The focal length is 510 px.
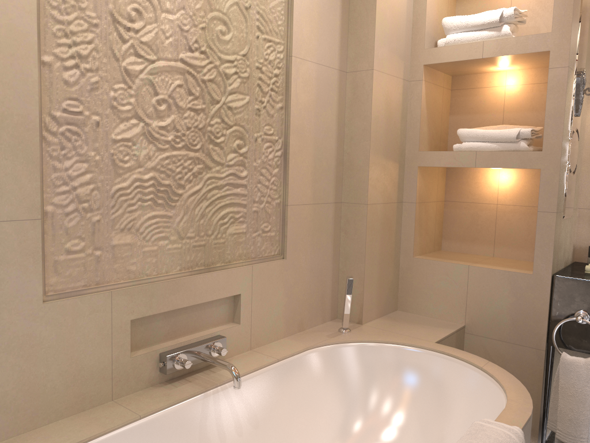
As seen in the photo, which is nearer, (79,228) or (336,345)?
(79,228)

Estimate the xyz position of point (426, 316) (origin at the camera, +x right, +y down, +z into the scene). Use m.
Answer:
(0.70, 0.51, 2.72)

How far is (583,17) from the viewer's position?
2359 millimetres

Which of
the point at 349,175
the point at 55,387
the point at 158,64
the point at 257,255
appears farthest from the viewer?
the point at 349,175

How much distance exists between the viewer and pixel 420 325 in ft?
8.40

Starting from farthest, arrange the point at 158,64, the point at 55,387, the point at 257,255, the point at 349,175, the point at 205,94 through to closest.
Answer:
the point at 349,175 > the point at 257,255 > the point at 205,94 > the point at 158,64 > the point at 55,387

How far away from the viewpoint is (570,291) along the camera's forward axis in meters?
2.28

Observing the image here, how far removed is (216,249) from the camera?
1980mm

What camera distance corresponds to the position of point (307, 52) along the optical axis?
2.26 m

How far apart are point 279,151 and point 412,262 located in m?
1.03

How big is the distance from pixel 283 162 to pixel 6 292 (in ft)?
3.97

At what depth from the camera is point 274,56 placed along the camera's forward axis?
84.2 inches

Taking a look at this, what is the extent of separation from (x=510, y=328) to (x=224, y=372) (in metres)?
1.41

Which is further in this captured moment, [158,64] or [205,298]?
[205,298]

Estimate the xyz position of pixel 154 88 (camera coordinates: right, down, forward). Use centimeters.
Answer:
(-47, -44, 170)

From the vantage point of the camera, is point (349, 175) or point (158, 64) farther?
point (349, 175)

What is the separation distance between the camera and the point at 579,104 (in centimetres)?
241

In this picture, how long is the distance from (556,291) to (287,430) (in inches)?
53.3

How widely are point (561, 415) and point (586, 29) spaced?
1.78m

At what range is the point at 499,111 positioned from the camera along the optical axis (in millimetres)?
2787

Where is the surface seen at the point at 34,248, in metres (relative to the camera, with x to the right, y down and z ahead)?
(-0.72, 0.07, 1.41)

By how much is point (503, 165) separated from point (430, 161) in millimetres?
374

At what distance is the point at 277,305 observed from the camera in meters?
2.25
